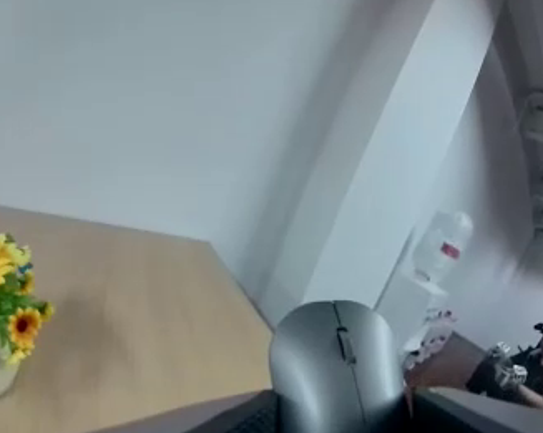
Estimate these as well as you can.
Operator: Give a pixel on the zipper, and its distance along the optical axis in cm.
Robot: I can't spot any zipper.
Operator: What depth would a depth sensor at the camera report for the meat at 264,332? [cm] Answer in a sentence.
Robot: I can't tell, because I don't see any meat.
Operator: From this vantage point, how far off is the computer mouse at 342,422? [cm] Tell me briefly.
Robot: Roughly 7.4 cm.
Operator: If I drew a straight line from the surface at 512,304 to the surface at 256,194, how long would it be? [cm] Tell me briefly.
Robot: Estimated: 531.1 cm.
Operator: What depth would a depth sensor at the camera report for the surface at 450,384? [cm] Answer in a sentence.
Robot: It's roughly 155.8 cm from the lens.
